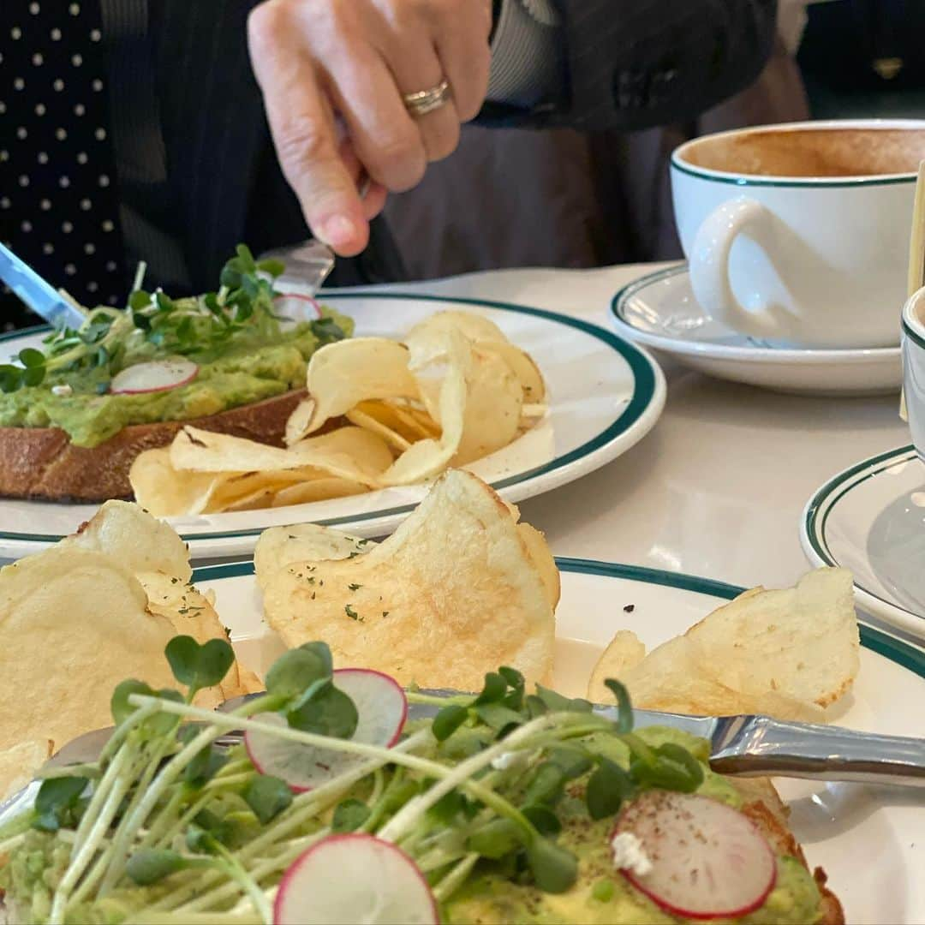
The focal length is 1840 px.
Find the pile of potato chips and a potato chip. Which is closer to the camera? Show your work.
Pile of potato chips: at (362, 423), depth ≈ 52.0 cm
Potato chip: at (426, 594), depth ≈ 38.9 cm
Compare the depths: 38.9 < 52.0
Closer to the camera: potato chip
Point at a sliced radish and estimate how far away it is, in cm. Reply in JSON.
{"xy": [333, 762], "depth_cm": 31.0}
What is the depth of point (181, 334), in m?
0.55
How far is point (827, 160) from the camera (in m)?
0.61
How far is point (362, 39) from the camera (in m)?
0.64
